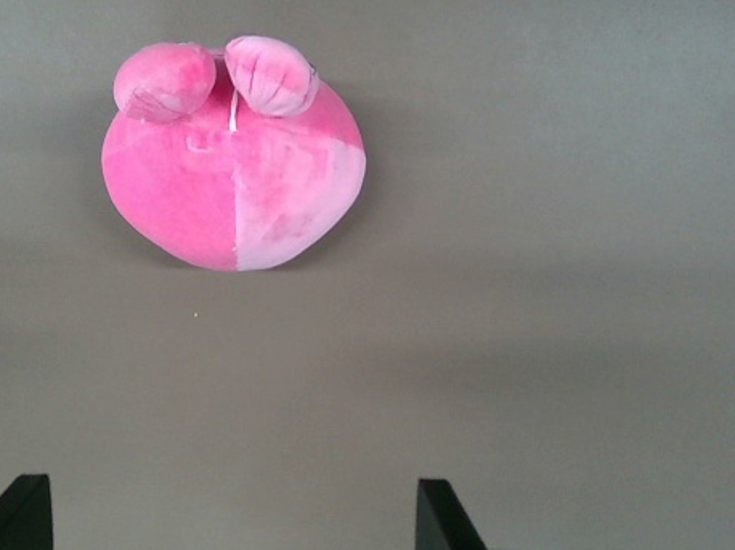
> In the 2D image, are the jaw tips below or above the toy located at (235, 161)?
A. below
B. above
A.
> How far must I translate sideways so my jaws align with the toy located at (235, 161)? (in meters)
Left 0.015m.
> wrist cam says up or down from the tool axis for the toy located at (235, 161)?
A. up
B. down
A.
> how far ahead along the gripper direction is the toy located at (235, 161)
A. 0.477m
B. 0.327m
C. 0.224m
C.
